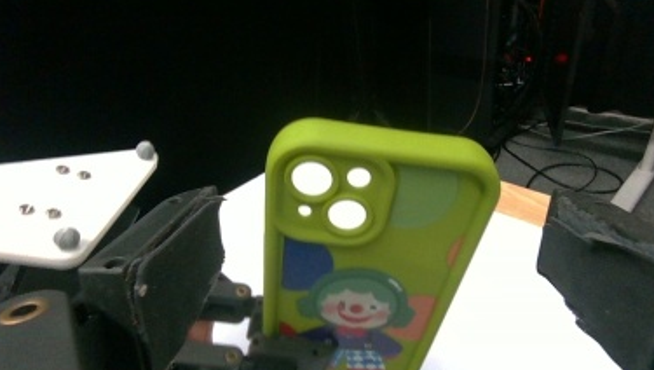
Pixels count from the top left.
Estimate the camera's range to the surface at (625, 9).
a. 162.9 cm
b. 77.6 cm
a
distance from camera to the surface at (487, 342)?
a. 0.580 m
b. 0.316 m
b
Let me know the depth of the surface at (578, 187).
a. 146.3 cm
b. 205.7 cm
a
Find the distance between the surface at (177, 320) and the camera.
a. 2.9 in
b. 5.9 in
a
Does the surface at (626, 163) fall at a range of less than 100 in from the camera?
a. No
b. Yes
b
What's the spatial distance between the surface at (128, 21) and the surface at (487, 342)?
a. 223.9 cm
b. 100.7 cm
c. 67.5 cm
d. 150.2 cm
b
